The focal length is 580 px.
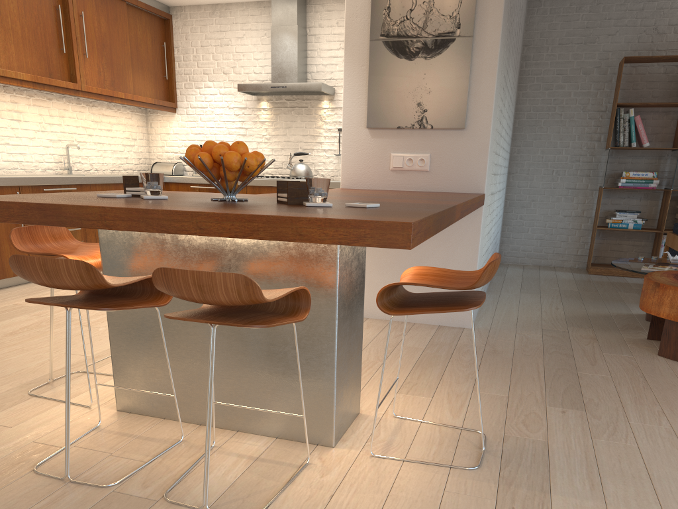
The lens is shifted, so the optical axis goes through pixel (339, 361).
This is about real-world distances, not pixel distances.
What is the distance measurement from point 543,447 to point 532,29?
5.73 metres

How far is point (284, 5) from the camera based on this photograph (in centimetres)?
613

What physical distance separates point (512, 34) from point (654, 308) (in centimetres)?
246

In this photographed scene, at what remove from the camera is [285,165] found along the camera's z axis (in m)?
6.95

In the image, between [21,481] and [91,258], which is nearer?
[21,481]

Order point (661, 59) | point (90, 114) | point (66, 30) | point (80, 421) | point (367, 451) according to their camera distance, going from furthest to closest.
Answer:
point (90, 114) > point (661, 59) > point (66, 30) > point (80, 421) > point (367, 451)

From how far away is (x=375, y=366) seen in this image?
324cm

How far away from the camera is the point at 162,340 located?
239 centimetres

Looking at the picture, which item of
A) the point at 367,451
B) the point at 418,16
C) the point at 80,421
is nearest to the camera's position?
the point at 367,451

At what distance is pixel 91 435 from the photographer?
234 centimetres

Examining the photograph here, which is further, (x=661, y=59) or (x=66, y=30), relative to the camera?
(x=661, y=59)

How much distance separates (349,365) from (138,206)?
39.1 inches

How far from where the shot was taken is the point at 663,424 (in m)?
2.59

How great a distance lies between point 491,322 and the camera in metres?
4.27

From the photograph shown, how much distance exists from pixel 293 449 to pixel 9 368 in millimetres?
1783

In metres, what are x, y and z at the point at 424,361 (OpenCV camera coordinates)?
(0.49, 0.00, 3.35)

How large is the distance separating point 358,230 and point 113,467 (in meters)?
1.25

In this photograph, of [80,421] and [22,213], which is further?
[80,421]

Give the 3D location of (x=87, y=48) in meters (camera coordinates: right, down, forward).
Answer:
(-2.48, -3.09, 5.69)

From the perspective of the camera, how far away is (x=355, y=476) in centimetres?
208

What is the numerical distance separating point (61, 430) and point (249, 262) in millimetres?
1058

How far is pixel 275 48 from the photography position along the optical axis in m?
6.29

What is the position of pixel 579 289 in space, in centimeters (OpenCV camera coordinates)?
(232, -70, 557)
